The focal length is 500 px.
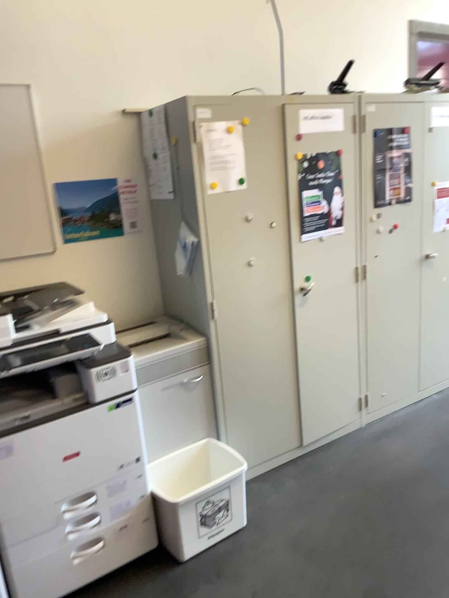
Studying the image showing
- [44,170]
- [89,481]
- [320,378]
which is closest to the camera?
[89,481]

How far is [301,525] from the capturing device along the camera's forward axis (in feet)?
7.34

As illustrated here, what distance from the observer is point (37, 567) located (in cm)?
183

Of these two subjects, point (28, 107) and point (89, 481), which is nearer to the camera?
point (89, 481)

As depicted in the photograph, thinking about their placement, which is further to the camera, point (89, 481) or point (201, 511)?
point (201, 511)

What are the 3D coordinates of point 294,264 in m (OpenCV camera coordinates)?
(0.36, -0.15, 2.54)

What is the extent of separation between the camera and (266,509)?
2.36m

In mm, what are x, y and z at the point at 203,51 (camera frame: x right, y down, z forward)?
(-107, -1290, 2656)

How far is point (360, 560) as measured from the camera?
2.02 m

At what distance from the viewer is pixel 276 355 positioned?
258cm

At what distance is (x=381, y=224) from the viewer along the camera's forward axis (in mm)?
2887

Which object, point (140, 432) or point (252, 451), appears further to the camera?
point (252, 451)

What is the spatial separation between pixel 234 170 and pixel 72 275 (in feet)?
3.10

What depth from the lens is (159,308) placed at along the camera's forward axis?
2.70m

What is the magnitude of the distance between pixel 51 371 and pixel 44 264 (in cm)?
68

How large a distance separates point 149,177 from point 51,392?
3.67ft

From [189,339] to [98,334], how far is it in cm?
50

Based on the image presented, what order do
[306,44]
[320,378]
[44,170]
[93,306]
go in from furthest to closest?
[306,44] > [320,378] > [93,306] > [44,170]

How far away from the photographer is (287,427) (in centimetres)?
271

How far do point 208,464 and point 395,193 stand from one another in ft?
6.06

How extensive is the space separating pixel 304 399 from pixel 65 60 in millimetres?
2073

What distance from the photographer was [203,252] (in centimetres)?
224

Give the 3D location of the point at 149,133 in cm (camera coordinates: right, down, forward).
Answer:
(-34, -74, 231)
